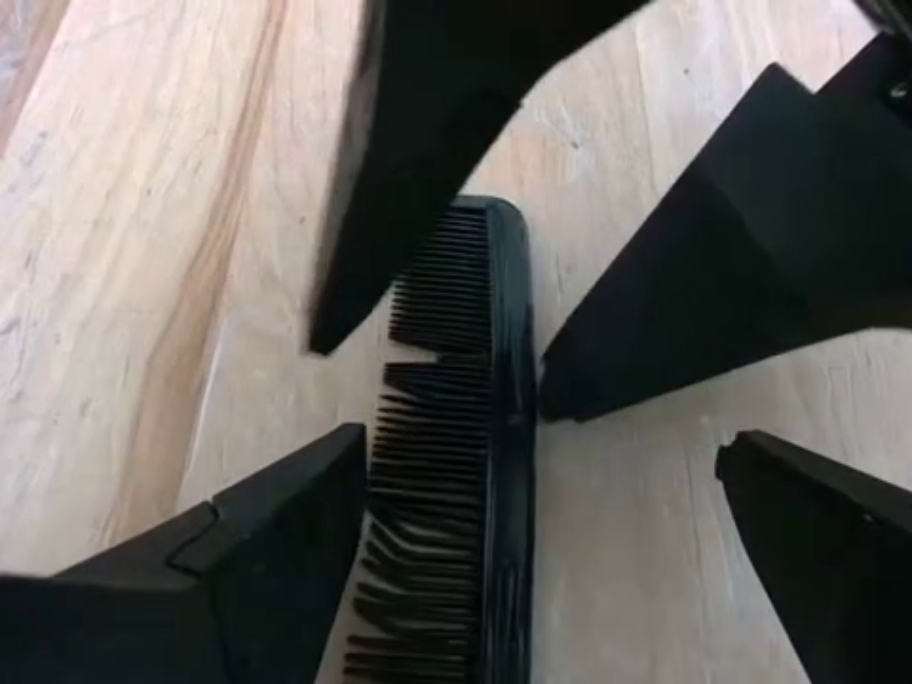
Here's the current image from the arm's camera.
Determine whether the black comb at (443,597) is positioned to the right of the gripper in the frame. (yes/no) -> No.
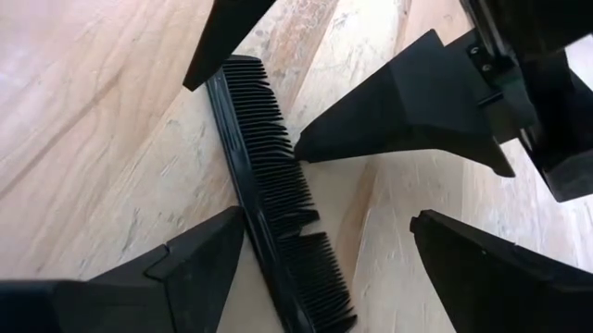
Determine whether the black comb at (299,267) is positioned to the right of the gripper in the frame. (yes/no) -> No.
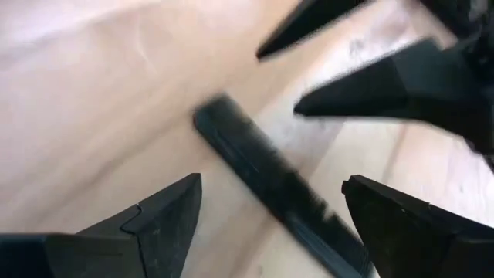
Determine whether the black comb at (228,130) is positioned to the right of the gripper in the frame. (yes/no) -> No.
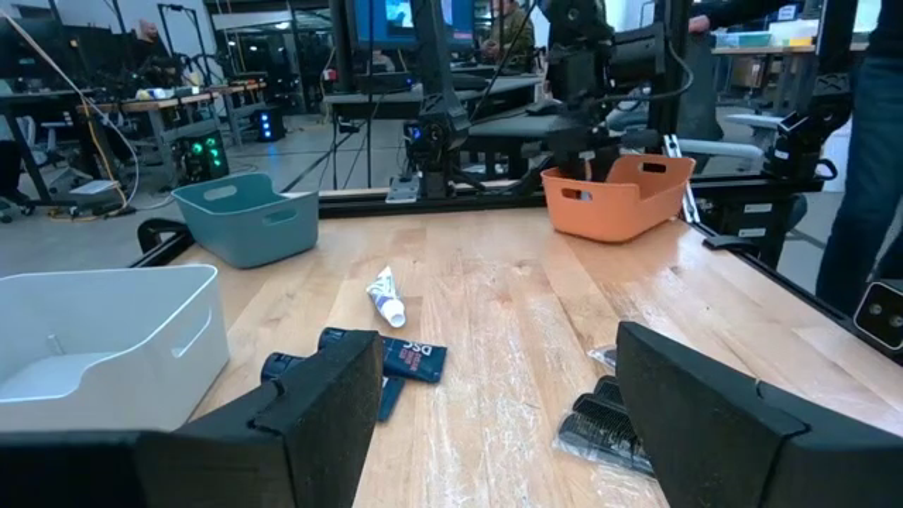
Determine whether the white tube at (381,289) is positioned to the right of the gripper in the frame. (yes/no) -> No.
